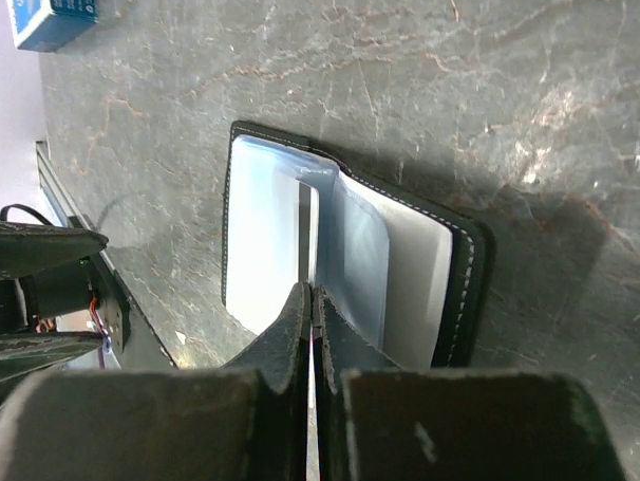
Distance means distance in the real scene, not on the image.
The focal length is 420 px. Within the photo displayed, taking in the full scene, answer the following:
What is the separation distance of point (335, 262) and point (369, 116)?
0.053 meters

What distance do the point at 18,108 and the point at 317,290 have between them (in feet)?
2.221

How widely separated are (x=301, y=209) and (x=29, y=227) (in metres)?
0.122

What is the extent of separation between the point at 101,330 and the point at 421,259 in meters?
0.473

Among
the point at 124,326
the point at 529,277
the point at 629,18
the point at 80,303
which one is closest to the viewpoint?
the point at 629,18

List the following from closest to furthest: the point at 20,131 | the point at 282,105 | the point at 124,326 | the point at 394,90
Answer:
the point at 394,90
the point at 282,105
the point at 124,326
the point at 20,131

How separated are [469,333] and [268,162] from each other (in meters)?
0.102

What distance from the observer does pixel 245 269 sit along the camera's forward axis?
20.2cm

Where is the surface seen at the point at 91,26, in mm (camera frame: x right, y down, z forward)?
(-196, -183, 351)

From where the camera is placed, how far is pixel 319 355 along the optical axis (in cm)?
8.7

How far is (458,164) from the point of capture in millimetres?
124

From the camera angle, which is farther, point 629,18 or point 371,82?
point 371,82

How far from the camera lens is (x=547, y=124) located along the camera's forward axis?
105 mm

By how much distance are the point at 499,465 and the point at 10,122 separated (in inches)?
30.27

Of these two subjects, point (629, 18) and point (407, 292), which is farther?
point (407, 292)

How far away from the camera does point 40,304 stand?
1.368ft

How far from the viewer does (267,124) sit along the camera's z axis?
0.191 meters

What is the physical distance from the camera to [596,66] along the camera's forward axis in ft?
0.312

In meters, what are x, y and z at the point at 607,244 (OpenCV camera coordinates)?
(0.069, 0.001, 0.099)

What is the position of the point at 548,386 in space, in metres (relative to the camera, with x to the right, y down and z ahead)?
(0.019, 0.012, 0.033)

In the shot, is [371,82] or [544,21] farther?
[371,82]

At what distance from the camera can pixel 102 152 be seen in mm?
390

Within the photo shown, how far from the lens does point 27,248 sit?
0.594ft
